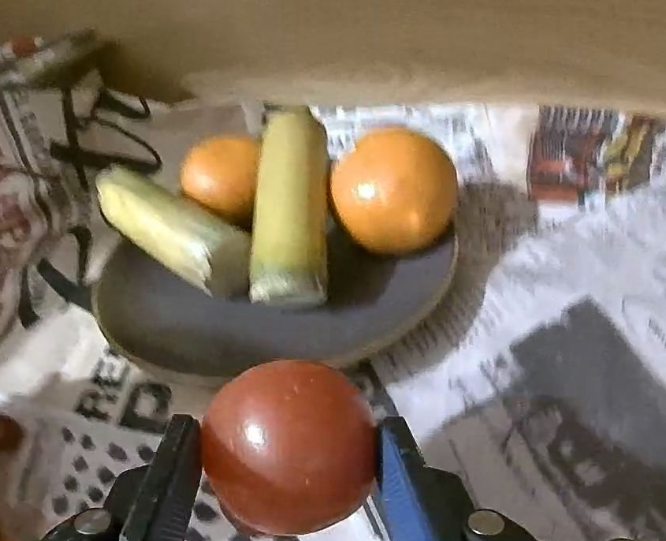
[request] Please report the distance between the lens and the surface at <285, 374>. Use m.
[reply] 0.113 metres
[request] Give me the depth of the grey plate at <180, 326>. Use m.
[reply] 0.235 metres
